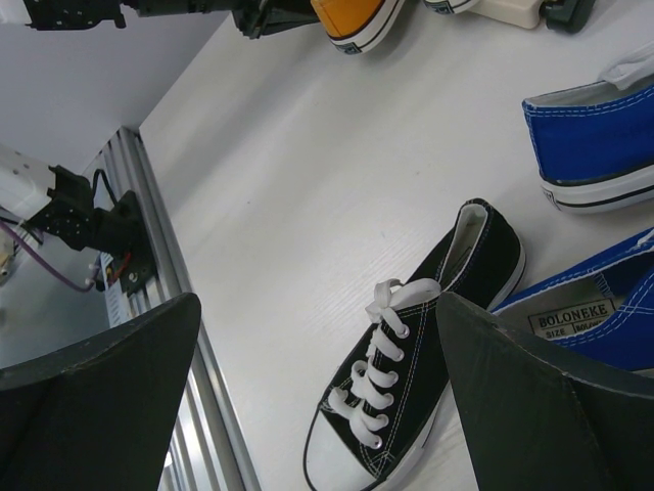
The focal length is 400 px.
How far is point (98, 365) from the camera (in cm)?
8.2
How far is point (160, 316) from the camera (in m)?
0.115
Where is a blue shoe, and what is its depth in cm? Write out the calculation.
Pixel: (591, 132)
Edge pixels: (590, 85), (619, 206)
Apparent span = √((619 − 590)² + (206 − 85)²) = 124 px
Actual span ≈ 7.8 cm
Depth = focal length × actual span ÷ apparent span = 400 × 7.8 ÷ 124 = 25.2 cm
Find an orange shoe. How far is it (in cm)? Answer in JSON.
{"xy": [355, 25], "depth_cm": 39.9}
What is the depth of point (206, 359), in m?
0.468
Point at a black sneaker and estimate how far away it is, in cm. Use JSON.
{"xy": [375, 413], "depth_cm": 27.8}
